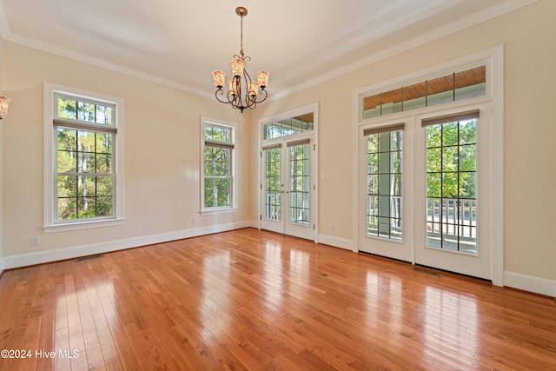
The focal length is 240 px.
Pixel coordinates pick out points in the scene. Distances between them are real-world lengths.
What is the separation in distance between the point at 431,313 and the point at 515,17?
3.30 m

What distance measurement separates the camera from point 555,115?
240 cm

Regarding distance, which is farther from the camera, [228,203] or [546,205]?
[228,203]

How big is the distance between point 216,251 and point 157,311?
185 centimetres

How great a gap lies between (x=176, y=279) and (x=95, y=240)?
2.03 meters

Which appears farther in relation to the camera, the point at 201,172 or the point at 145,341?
the point at 201,172

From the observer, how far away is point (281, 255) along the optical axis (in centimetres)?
379

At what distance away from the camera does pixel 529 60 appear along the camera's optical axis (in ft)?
8.34

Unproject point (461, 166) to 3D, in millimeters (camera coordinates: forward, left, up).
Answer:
(2990, -2332, 243)

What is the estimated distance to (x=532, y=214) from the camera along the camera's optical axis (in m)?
2.54

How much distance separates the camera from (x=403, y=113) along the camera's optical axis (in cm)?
345

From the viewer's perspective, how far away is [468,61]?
290 cm

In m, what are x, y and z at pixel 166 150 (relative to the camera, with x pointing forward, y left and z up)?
(4.64, 2.20, 0.68)

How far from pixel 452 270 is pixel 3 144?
612cm

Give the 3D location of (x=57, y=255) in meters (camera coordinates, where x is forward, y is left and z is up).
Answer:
(3.53, 3.30, -1.04)

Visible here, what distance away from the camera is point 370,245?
383 centimetres

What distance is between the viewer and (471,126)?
291 centimetres

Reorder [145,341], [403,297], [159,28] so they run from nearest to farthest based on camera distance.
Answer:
[145,341], [403,297], [159,28]

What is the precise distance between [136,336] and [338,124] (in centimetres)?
396

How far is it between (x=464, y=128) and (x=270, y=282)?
3.07 meters

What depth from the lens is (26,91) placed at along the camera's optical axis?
3.29 metres

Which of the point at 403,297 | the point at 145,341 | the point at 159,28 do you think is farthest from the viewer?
the point at 159,28

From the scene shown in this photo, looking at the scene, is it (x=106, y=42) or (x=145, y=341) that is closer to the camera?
(x=145, y=341)
